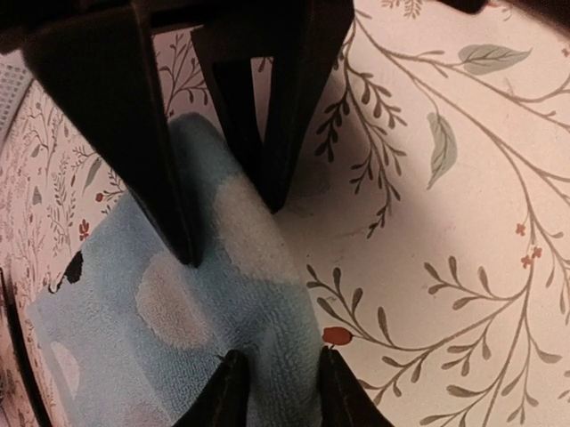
(1) Please report the distance between the lens and the light blue towel at (134, 335). Answer in millimeters.
Solution: 124 millimetres
(2) What's the lateral misalignment of the light blue towel at (134, 335) relative to the jaws in millimeters?
Solution: left by 71 millimetres
